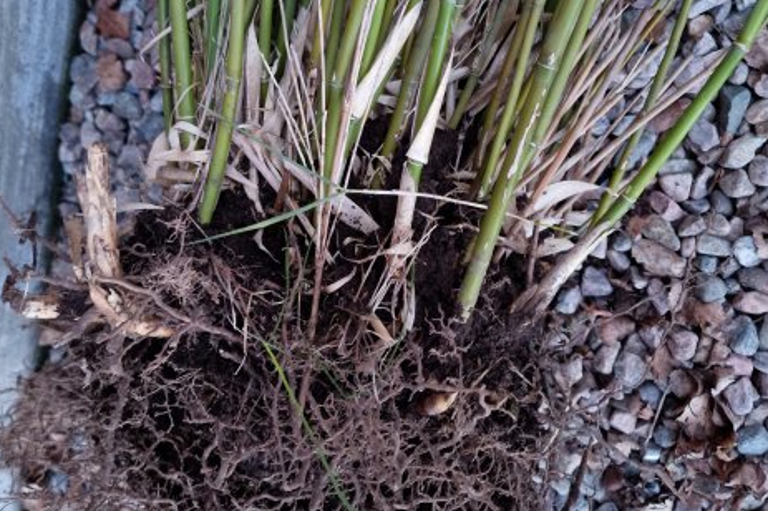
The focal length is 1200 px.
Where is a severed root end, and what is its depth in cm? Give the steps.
Location: (92, 266)
Edge pixels: (92, 322), (93, 143)
Size in pixels = sqrt((93 - 92)^2 + (322 - 143)^2) = 179 px
Real size ≈ 11.5 cm
Distance from the camera = focal length * real size / size in pixels = 1200 * 11.5 / 179 = 77.1 cm
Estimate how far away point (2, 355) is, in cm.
94.2
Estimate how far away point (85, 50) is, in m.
0.964
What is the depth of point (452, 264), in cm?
77.1
